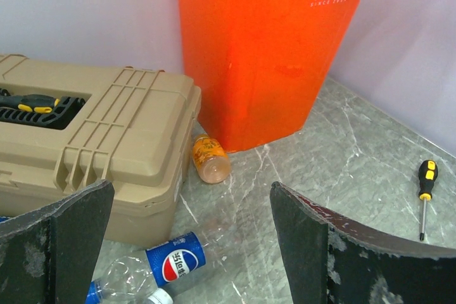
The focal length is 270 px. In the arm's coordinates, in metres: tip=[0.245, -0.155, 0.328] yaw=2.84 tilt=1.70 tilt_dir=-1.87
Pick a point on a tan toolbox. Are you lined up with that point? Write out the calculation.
Tan toolbox: at (11, 166)
Where the gripper would land, going straight down: below the picture
Error right in the picture ≈ -0.217 m
Error up in the picture ≈ 0.125 m
Picture right, in the arm's axes = (cos(yaw), sin(yaw)) = (cos(2.84), sin(2.84)) = (-0.955, 0.297)
Picture up, in the arm's axes = (-sin(yaw), cos(yaw)) = (-0.297, -0.955)
Move = error right * picture right + error up * picture up = -0.217 * (-0.955, 0.297) + 0.125 * (-0.297, -0.955) = (0.170, -0.184) m
Goal = tip + move = (0.245, -0.155) + (0.170, -0.184) = (0.415, -0.339) m
Length of the move = sqrt(0.170^2 + (-0.184)^2) = 0.251 m
Lined up (within 0.02 m)? 0.251 >= 0.02, so no
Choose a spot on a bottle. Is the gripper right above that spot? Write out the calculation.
Bottle: at (211, 158)
Where the gripper would land, going straight down: below the picture
Error right in the picture ≈ 0.029 m
Error up in the picture ≈ 0.259 m
Picture right, in the arm's axes = (cos(yaw), sin(yaw)) = (cos(2.84), sin(2.84)) = (-0.955, 0.297)
Picture up, in the arm's axes = (-sin(yaw), cos(yaw)) = (-0.297, -0.955)
Move = error right * picture right + error up * picture up = 0.029 * (-0.955, 0.297) + 0.259 * (-0.297, -0.955) = (-0.105, -0.239) m
Goal = tip + move = (0.245, -0.155) + (-0.105, -0.239) = (0.140, -0.394) m
Length of the move = sqrt((-0.105)^2 + (-0.239)^2) = 0.261 m
Lined up (within 0.02 m)? 0.261 >= 0.02, so no
